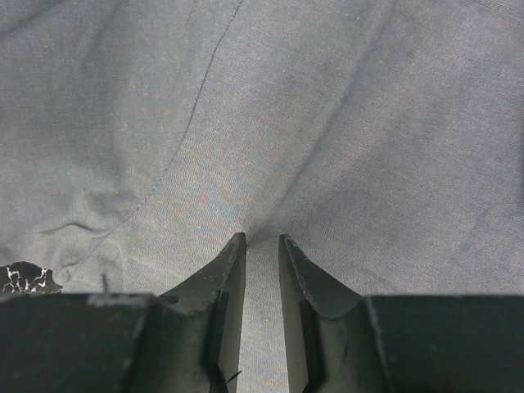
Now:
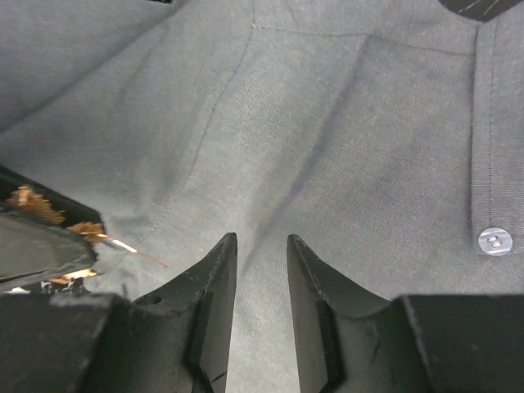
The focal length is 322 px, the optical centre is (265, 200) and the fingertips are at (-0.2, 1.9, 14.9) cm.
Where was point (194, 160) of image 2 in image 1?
[189, 119]
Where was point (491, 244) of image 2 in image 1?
out of view
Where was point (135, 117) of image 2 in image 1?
[113, 69]
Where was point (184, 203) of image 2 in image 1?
[178, 173]
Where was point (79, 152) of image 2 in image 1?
[46, 111]
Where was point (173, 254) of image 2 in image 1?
[166, 234]
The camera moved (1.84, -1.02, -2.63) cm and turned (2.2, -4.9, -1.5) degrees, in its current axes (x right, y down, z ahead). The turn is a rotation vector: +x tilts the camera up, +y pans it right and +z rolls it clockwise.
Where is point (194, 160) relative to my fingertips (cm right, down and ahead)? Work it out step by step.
In image 1: (189, 119)
Lens distortion: small
Without the rotation = (189, 119) rotated by (-2.2, 4.9, 1.5) degrees = (220, 132)
Parallax in y = 132 - 160 = -28 px
Pixels from centre = 132 - 200 = -68 px
Depth = (focal length · move down - pixels from centre · move ahead) / parallax = (322 · (-1.02) - (-68) · (-2.63)) / (-28) = (-328.44 - 178.84) / (-28) = -507.28 / (-28) = 18.1 cm
Right of the camera = (x - centre x) · depth / focal length = (194 - 265) · 18.1 / 322 = -4.0 cm
Down from the camera = (y - centre y) · depth / focal length = (160 - 200) · 18.1 / 322 = -2.2 cm
Offset = (right, down, depth) - fingertips = (-4.0, -2.2, 18.1) - (-0.2, 1.9, 14.9) = (-3.8, -4.1, 3.2) cm
Between the fingers? no
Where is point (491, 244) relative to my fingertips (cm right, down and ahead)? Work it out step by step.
In image 1: out of view, so can't triangulate
Depth by eye ≈ 13.3 cm
Right of the camera ≈ 9.5 cm
Down from the camera ≈ 1.9 cm
Offset = (right, down, depth) - fingertips = (9.5, 1.9, 13.3) - (-0.2, 1.9, 14.9) = (9.7, 0.0, -1.6) cm
Between the fingers? no
